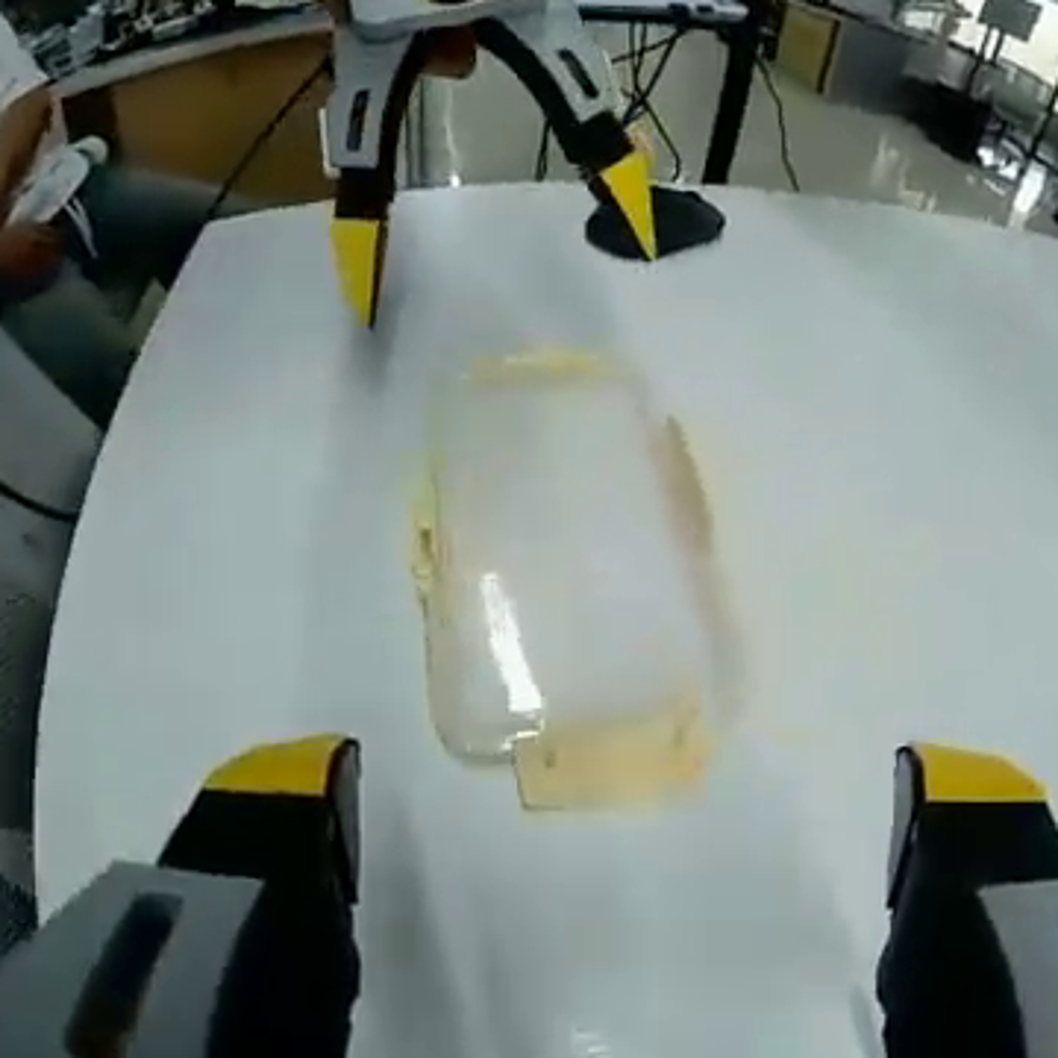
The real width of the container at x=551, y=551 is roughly 11 centimetres.
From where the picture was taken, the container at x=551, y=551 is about 24 centimetres away.
